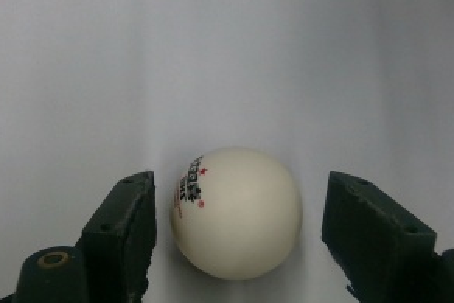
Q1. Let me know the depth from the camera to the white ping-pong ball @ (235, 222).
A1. I'd say 3.6 inches.

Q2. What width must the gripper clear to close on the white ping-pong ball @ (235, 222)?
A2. 1.5 inches wide.

